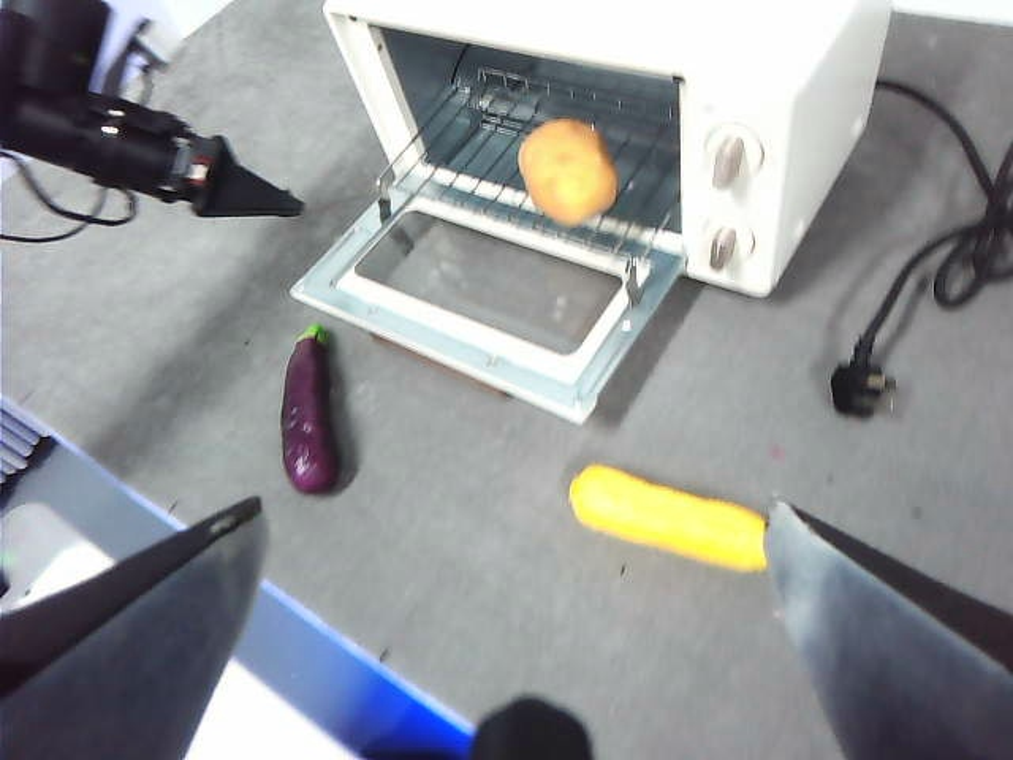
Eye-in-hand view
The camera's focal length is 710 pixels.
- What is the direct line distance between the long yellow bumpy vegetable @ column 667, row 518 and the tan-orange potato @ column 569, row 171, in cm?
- The vector from the long yellow bumpy vegetable to the tan-orange potato @ column 569, row 171 has a length of 23.8 centimeters.
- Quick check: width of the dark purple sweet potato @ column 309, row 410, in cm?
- In reality, the dark purple sweet potato @ column 309, row 410 is 3.8 centimeters wide.
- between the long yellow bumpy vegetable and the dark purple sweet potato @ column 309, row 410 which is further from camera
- Of the two, the long yellow bumpy vegetable and the dark purple sweet potato @ column 309, row 410, the farther is the dark purple sweet potato.
